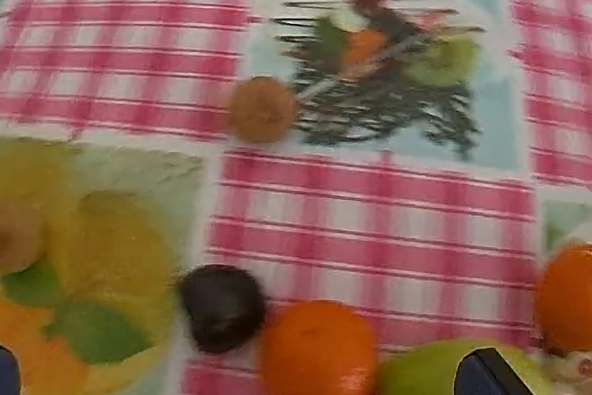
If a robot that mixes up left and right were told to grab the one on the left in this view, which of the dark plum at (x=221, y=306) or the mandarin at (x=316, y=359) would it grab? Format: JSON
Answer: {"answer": "the mandarin"}
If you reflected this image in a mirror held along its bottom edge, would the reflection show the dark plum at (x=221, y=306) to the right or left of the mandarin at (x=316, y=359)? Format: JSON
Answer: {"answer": "left"}
